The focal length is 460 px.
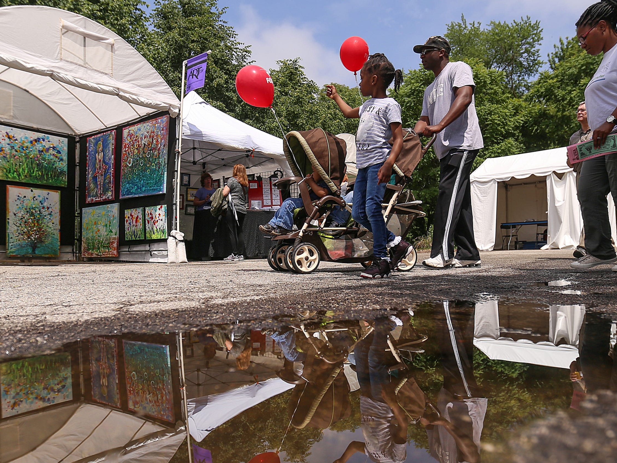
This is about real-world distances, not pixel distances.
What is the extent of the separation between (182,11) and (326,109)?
983 cm

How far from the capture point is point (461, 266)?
15.1 feet

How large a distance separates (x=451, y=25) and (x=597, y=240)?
93.0ft

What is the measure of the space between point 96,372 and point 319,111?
1071 inches

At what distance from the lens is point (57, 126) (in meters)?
10.7

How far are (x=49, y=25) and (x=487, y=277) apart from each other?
7.68 m

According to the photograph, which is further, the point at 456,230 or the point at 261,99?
the point at 261,99

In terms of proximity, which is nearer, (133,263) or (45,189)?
(133,263)

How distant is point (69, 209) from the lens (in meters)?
10.8

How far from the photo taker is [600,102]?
11.5ft

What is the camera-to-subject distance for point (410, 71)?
20.2 m

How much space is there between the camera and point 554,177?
13.2 m

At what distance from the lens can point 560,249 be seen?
43.4 ft

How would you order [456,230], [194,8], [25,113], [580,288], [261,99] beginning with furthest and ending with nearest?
[194,8], [25,113], [261,99], [456,230], [580,288]

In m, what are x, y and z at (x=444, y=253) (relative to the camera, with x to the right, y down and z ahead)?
(1.29, 0.21, 4.37)

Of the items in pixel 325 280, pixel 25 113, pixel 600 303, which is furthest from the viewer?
pixel 25 113

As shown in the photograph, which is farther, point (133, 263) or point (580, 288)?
point (133, 263)

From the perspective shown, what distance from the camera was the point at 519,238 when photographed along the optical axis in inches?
711

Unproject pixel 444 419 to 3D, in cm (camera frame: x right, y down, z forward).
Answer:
(20, 28, 69)

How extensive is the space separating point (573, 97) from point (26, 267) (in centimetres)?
2060

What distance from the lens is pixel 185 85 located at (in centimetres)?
964

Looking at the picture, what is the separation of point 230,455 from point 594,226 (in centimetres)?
416

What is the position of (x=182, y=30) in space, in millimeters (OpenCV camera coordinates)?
(-6352, -10123, 22965)
